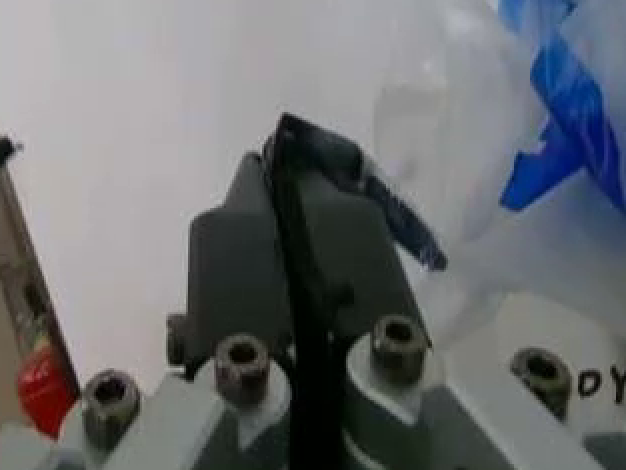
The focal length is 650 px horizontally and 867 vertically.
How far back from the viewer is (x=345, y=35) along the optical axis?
476 mm

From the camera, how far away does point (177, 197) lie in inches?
25.28

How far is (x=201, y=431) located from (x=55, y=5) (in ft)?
2.305

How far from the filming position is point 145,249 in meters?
0.701

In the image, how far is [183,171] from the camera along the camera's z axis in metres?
0.628

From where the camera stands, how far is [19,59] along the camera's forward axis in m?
0.758

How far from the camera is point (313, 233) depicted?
0.397 ft

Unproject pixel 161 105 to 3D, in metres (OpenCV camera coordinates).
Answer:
(-0.152, -0.097, 0.623)

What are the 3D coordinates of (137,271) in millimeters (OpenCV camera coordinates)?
(-202, 31, 720)

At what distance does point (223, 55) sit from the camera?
0.557m

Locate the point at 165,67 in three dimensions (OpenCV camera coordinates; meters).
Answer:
(-0.144, -0.121, 0.605)

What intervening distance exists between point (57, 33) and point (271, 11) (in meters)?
0.320

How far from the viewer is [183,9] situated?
57.2 centimetres

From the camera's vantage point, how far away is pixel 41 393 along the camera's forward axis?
0.952m

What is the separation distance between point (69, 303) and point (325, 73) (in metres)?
0.511
